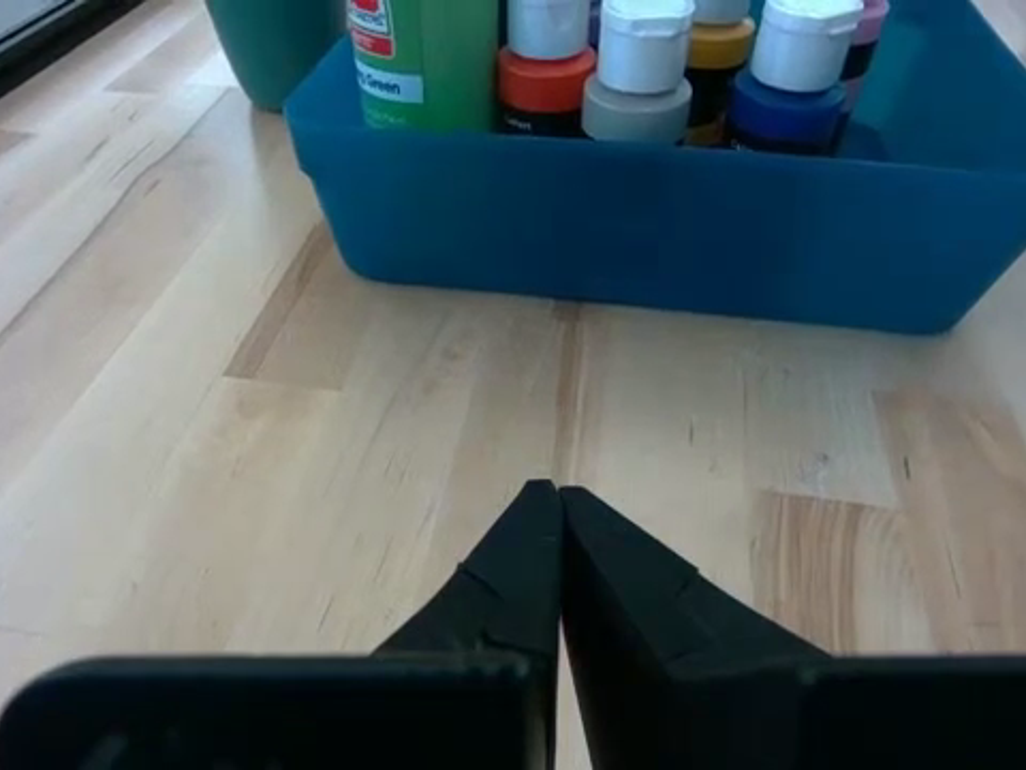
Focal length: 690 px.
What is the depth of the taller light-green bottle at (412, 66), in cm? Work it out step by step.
Real size ≈ 4.5 cm
Edge pixels: (358, 66), (494, 66)
Size in the image = 494 - 358 = 136 px
Distance from the camera = focal length * real size / size in the image = 690 * 4.5 / 136 = 22.8 cm
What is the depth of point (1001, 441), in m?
0.216
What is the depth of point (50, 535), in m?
0.200
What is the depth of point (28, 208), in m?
0.319
